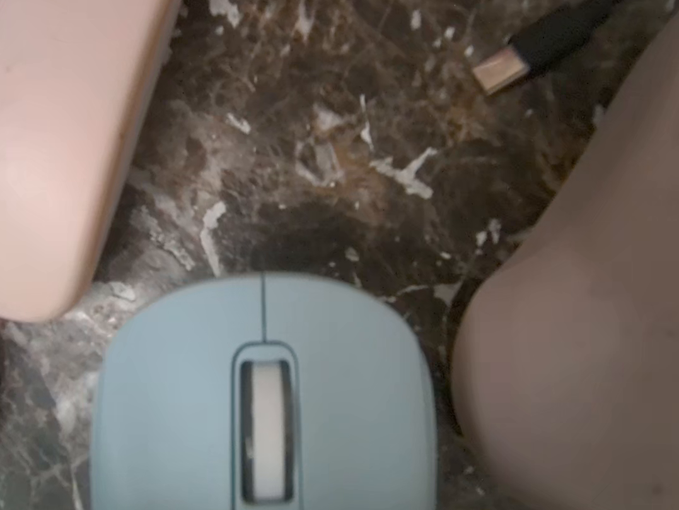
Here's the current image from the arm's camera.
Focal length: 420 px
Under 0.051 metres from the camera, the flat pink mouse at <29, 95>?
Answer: no
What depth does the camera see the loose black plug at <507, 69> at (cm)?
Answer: I'd estimate 10.2 centimetres.
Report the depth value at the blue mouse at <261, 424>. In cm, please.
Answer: 6.2 centimetres from the camera.
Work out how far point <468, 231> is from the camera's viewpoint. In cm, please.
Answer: About 10.5 centimetres.
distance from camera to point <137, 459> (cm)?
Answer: About 5.8 centimetres.
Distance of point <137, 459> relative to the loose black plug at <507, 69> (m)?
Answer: It's about 0.103 metres.
